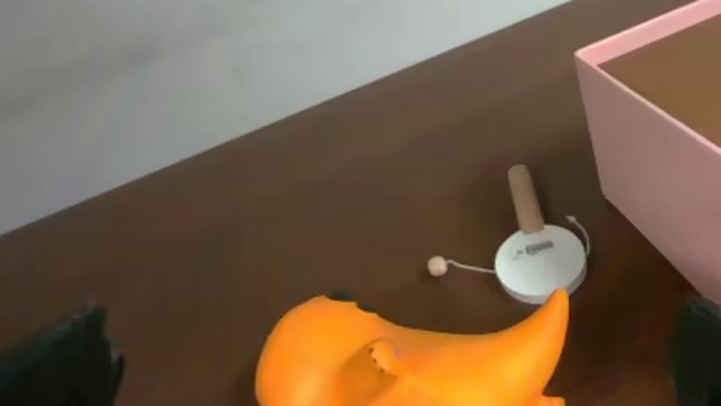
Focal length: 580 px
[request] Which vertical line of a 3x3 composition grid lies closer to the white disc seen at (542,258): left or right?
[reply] right
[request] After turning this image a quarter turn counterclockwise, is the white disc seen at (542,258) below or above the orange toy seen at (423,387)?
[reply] above
